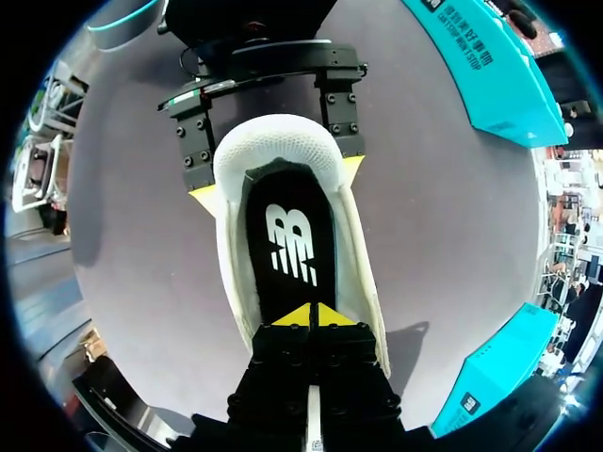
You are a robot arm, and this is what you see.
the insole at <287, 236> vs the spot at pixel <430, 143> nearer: The insole at <287, 236>
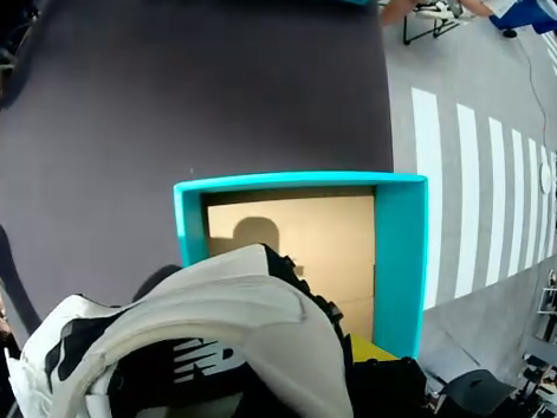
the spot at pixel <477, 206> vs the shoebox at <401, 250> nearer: The shoebox at <401, 250>
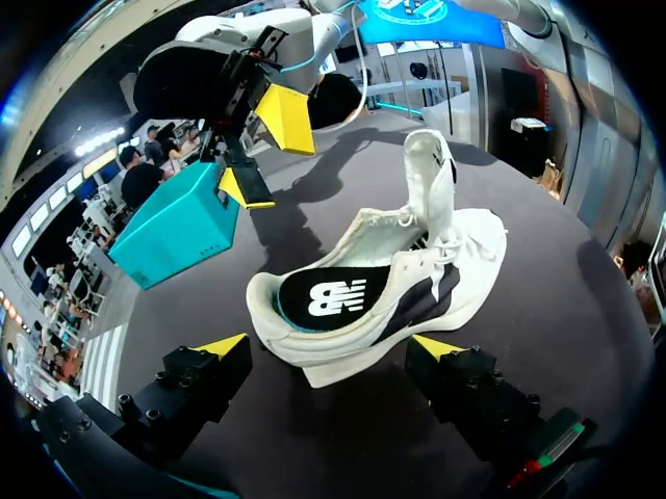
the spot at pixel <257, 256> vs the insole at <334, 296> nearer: The insole at <334, 296>
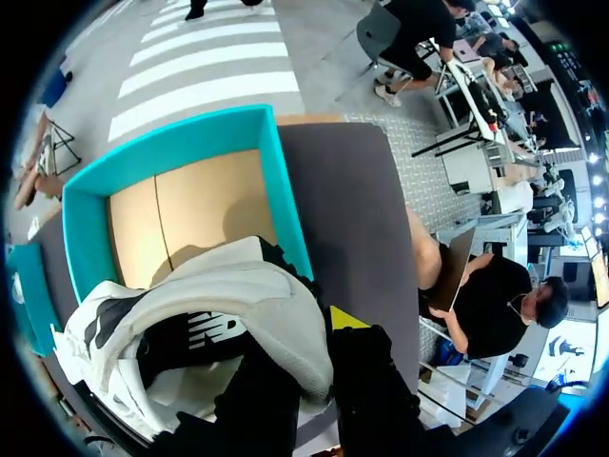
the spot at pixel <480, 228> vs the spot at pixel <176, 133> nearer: The spot at pixel <176, 133>
